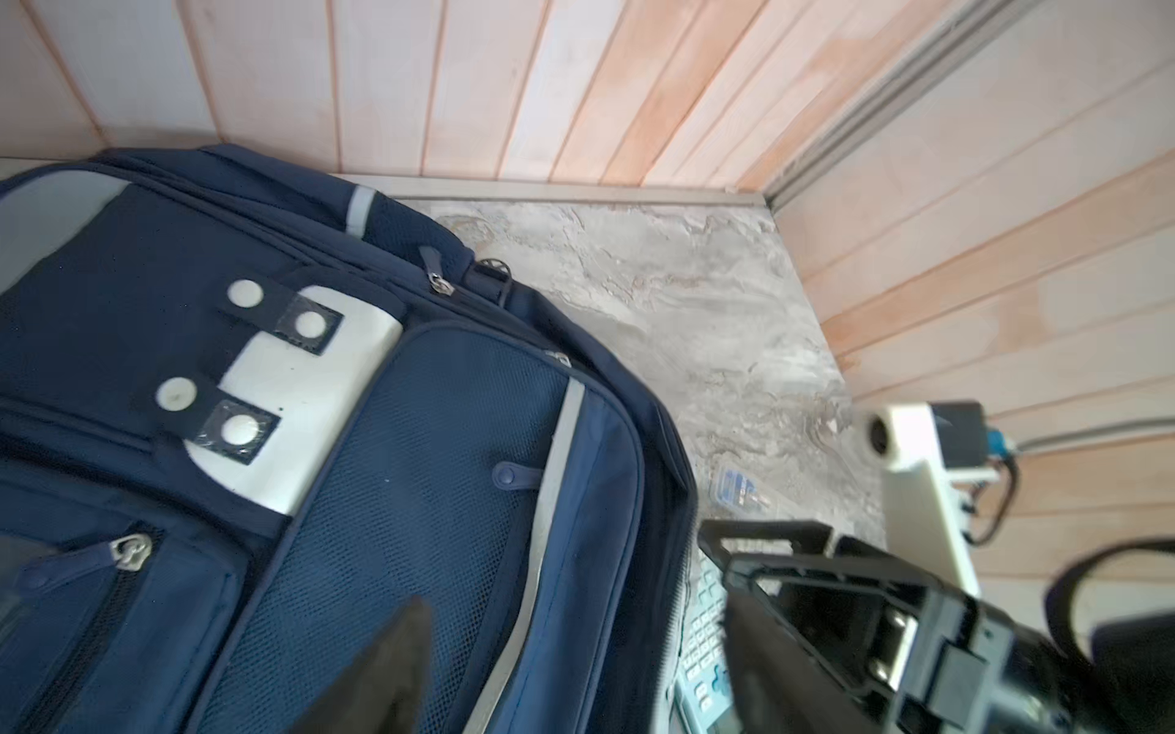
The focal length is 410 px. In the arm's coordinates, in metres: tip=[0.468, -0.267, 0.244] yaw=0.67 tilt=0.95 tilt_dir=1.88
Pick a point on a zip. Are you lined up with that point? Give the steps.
Zip: at (128, 552)
Where the gripper would land if it went straight down: (446, 585)
Error right in the picture ≈ -0.131 m
Error up in the picture ≈ 0.015 m
Picture right, in the arm's axes = (cos(yaw), sin(yaw)) = (cos(0.67), sin(0.67)) = (0.784, 0.621)
Picture up, in the arm's axes = (-sin(yaw), cos(yaw)) = (-0.621, 0.784)
Move = error right · picture right + error up · picture up = -0.131 · (0.784, 0.621) + 0.015 · (-0.621, 0.784) = (-0.112, -0.070) m
Goal = tip + move = (0.468, -0.267) + (-0.112, -0.070) = (0.356, -0.337) m
Distance to move = √((-0.112)² + (-0.070)²) = 0.132 m
Lined up (within 0.02 m)? 0.132 ≥ 0.02, so no
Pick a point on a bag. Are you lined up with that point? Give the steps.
Bag: at (299, 401)
Where the gripper would land if it went straight down: (446, 585)
Error right in the picture ≈ -0.085 m
Error up in the picture ≈ 0.084 m
Picture right, in the arm's axes = (cos(yaw), sin(yaw)) = (cos(0.67), sin(0.67)) = (0.784, 0.621)
Picture up, in the arm's axes = (-sin(yaw), cos(yaw)) = (-0.621, 0.784)
Move = error right · picture right + error up · picture up = -0.085 · (0.784, 0.621) + 0.084 · (-0.621, 0.784) = (-0.119, 0.013) m
Goal = tip + move = (0.468, -0.267) + (-0.119, 0.013) = (0.349, -0.254) m
Distance to move = √((-0.119)² + 0.013²) = 0.120 m
Lined up (within 0.02 m)? 0.120 ≥ 0.02, so no
